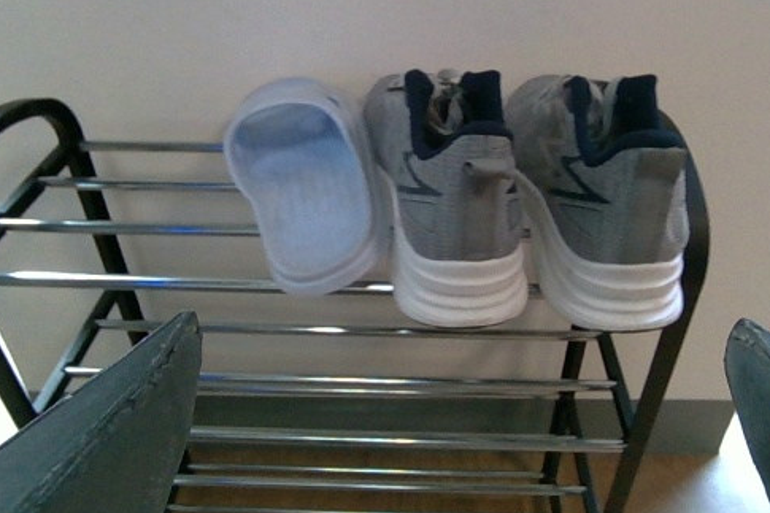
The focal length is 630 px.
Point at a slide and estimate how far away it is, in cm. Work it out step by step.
Pixel: (302, 202)
Opposite edges: (251, 208), (371, 158)
Size in pixels = √((371 − 251)² + (208 − 158)²) = 130 px
Physical size ≈ 8.8 cm
Depth = focal length × physical size ÷ size in pixels = 630 × 8.8 ÷ 130 = 42.6 cm
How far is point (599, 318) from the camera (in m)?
0.345
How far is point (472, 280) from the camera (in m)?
0.337
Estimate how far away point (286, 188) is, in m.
0.445
